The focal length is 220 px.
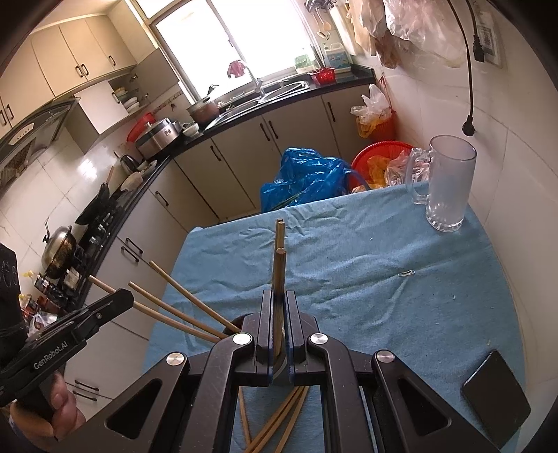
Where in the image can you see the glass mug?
(448, 184)

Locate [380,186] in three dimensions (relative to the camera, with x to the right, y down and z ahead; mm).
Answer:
(366, -188, 667)

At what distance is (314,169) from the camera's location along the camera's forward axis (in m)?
0.698

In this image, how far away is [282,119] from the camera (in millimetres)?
1117

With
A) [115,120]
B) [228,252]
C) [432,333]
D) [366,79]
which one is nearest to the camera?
[432,333]

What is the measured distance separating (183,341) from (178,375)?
371 mm

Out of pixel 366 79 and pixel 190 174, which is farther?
pixel 190 174

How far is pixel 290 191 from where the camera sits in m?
0.787

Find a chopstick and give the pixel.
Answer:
[279,278]

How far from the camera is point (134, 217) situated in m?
1.004

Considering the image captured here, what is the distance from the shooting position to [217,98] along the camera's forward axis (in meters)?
1.536

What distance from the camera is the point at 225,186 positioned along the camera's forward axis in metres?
1.541

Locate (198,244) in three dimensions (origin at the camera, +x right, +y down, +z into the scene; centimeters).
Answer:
(-20.0, 1.0, 53.5)

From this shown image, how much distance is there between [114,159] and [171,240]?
96.7cm

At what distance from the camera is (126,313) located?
2.730 feet

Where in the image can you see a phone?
(495, 392)

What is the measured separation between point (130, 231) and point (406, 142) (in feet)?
4.856

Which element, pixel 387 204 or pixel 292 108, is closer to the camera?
pixel 387 204

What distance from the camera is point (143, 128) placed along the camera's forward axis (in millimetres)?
1320

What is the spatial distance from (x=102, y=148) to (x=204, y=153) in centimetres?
96.0
